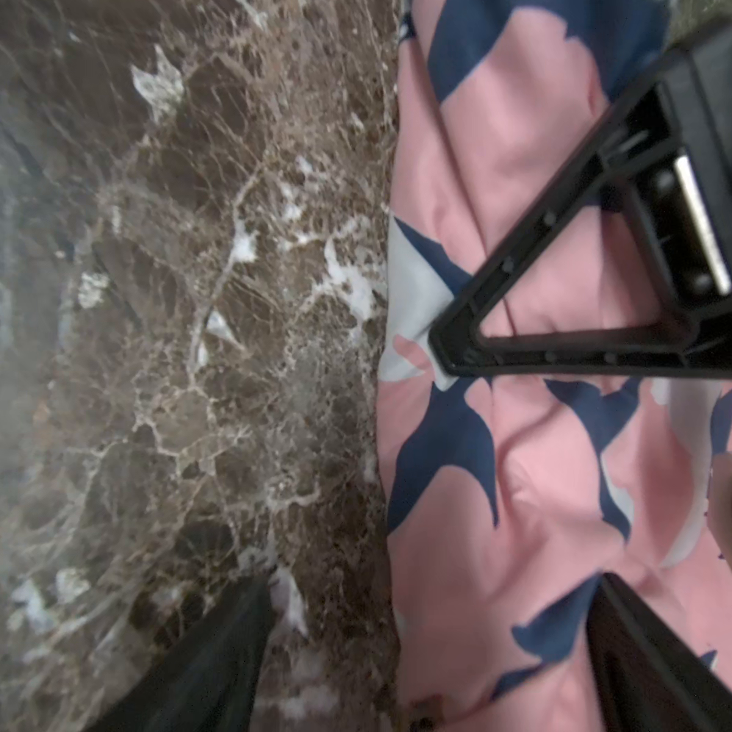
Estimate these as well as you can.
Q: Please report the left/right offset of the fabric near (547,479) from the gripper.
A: 3.2 cm to the right to line up with the fabric near (547,479).
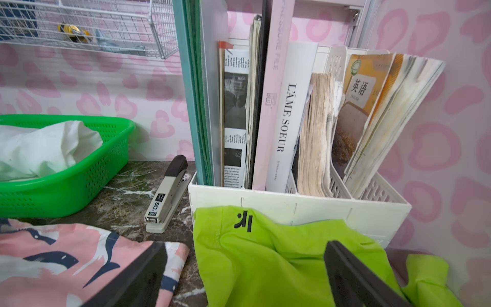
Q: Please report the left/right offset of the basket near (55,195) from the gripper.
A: 30.2 cm to the left to line up with the basket near (55,195).
